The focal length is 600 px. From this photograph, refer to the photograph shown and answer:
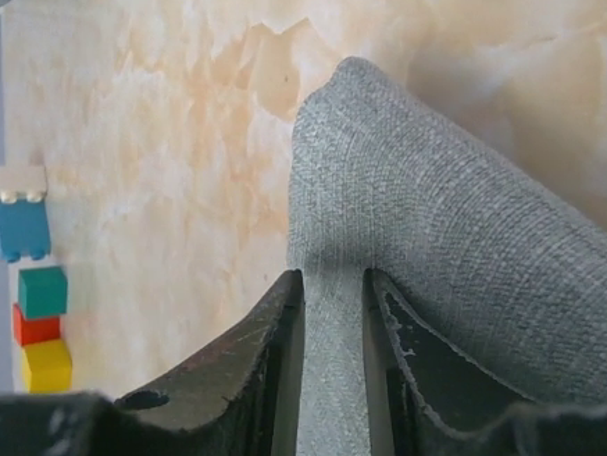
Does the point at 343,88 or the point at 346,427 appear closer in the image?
the point at 343,88

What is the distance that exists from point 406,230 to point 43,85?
381 mm

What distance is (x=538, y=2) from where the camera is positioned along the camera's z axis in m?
0.107

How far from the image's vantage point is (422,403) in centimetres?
7.0

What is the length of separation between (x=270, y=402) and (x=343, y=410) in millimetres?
94

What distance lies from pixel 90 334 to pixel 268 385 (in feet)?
1.032

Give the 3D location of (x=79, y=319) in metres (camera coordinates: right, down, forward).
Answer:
(-0.138, 0.056, 0.388)

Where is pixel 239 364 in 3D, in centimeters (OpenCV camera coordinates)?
(-0.9, 2.0, 8.8)

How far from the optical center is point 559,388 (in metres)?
0.103

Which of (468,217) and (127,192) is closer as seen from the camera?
(468,217)

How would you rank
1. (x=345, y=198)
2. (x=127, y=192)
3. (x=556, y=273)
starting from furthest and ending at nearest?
(x=127, y=192) > (x=345, y=198) > (x=556, y=273)

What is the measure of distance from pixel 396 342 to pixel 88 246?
0.302 m

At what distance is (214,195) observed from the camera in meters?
0.223

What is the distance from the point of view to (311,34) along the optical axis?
16.6cm

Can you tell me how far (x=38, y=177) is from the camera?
441mm

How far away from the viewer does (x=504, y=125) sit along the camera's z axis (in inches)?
4.55

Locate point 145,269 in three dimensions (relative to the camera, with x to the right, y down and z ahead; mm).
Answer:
(-73, 19, 287)

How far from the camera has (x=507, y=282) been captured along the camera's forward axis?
0.361 feet

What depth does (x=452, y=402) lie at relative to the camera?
0.235 ft

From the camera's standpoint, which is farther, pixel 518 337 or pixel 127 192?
pixel 127 192

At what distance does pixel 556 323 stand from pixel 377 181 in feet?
0.166

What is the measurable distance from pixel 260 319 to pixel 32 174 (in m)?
0.384

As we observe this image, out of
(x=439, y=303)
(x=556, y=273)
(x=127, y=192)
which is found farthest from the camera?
(x=127, y=192)
